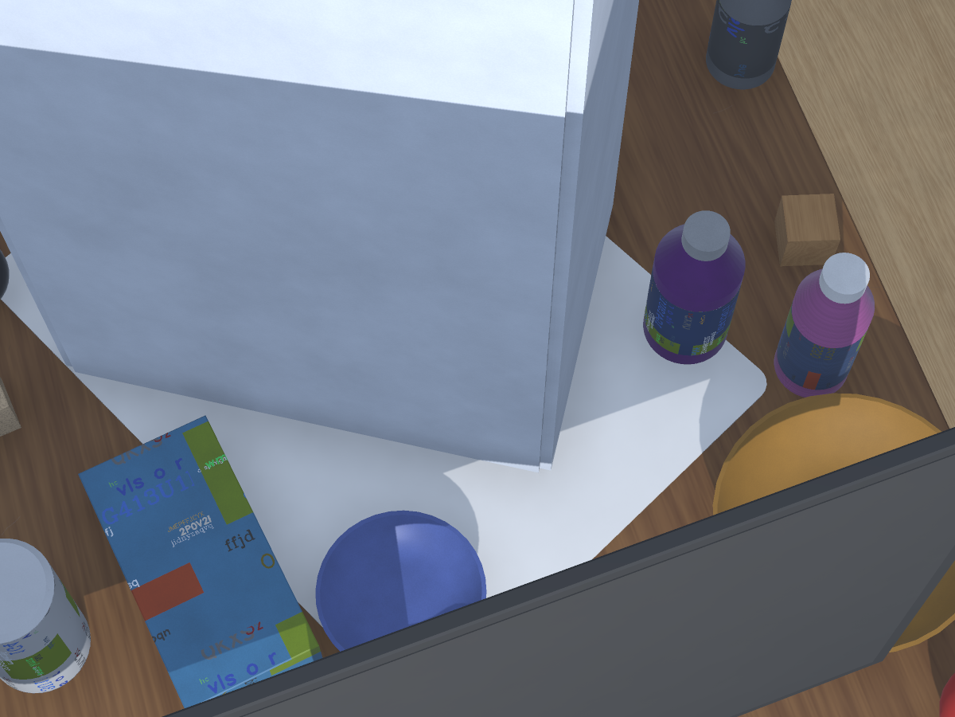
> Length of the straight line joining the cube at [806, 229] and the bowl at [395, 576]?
0.38 m.
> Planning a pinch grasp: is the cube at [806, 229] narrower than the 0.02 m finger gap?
Nope.
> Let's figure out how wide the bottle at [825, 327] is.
0.05 m.
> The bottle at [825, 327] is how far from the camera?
1.20 m.
